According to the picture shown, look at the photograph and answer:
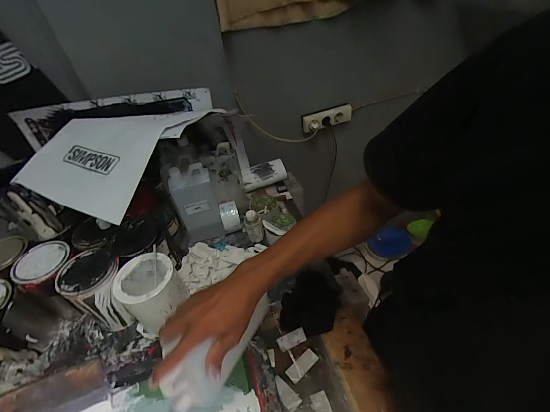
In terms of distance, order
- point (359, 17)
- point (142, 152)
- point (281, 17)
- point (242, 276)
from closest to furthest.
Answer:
point (242, 276)
point (142, 152)
point (281, 17)
point (359, 17)

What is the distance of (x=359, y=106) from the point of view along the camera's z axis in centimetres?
106.8

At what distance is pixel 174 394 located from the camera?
0.359 m

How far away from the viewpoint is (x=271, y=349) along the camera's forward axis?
559 millimetres

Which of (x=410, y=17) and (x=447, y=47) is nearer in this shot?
(x=410, y=17)

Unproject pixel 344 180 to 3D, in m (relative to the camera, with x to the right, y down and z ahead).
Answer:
(0.304, -0.114, 1.264)

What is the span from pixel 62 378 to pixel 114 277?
18.0cm

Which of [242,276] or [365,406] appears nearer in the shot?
[242,276]

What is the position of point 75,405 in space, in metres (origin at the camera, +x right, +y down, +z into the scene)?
(-0.340, 0.339, 0.489)

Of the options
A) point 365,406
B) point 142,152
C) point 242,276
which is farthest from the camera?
point 142,152

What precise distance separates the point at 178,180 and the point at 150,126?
13.0 centimetres

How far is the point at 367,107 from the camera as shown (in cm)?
109.3

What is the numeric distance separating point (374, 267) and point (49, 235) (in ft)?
4.475

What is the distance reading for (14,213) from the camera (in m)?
0.562

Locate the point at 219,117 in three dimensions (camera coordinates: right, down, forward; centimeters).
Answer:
(-13.4, -21.4, 69.2)

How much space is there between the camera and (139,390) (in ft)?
1.672

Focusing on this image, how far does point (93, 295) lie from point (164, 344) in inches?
9.67

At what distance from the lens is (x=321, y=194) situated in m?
1.242

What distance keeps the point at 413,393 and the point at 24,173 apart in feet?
2.594

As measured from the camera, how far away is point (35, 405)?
48.2 centimetres

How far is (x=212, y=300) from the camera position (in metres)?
0.368

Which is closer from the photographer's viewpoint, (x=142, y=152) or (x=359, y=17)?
(x=142, y=152)

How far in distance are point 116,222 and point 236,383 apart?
0.347 metres
